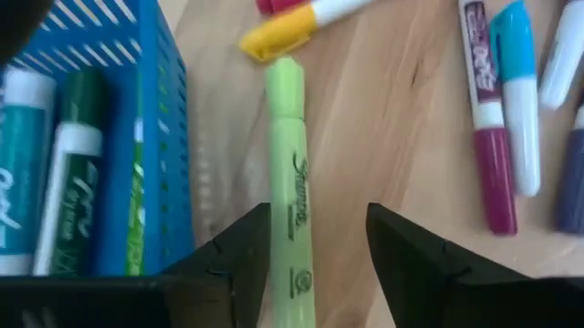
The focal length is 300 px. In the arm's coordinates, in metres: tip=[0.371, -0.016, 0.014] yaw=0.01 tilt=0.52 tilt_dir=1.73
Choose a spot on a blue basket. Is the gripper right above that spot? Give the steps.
Blue basket: pixel (110, 35)
Spot straight below the gripper: (321, 218)
Error right in the picture: about -0.085 m
Error up in the picture: about 0.074 m
Picture right, in the arm's axes = (cos(yaw), sin(yaw)) = (cos(0.01), sin(0.01)) = (1.000, 0.010)
Picture up, in the arm's axes = (-sin(yaw), cos(yaw)) = (-0.010, 1.000)
Move = error right * picture right + error up * picture up = -0.085 * (1.000, 0.010) + 0.074 * (-0.010, 1.000) = (-0.086, 0.073) m
Target = tip + move = (0.371, -0.016) + (-0.086, 0.073) = (0.285, 0.057) m
Length of the move = sqrt((-0.086)^2 + 0.073^2) = 0.113 m
Lined up (within 0.02 m)? 0.113 >= 0.02, so no
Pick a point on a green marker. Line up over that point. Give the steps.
Green marker: pixel (290, 253)
Spot straight below the gripper: (321, 218)
Error right in the picture: about -0.012 m
Error up in the picture: about -0.015 m
Picture right, in the arm's axes = (cos(yaw), sin(yaw)) = (cos(0.01), sin(0.01)) = (1.000, 0.010)
Picture up, in the arm's axes = (-sin(yaw), cos(yaw)) = (-0.010, 1.000)
Move = error right * picture right + error up * picture up = -0.012 * (1.000, 0.010) + (-0.015) * (-0.010, 1.000) = (-0.012, -0.015) m
Target = tip + move = (0.371, -0.016) + (-0.012, -0.015) = (0.359, -0.031) m
Length of the move = sqrt((-0.012)^2 + (-0.015)^2) = 0.019 m
Lined up before moving (within 0.02 m)? 0.019 < 0.02, so yes
